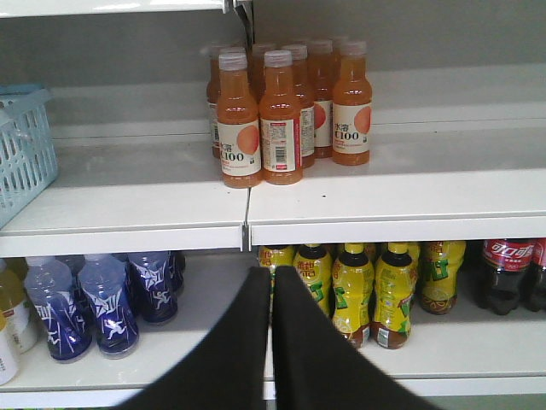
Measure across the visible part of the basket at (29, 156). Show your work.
Real span ≈ 19.4 cm
Edge pixels: (29, 84), (29, 202)
Span in pixels = 202 - 84 = 118 px
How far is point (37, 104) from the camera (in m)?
0.635
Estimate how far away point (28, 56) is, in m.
0.808
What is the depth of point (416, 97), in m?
0.828
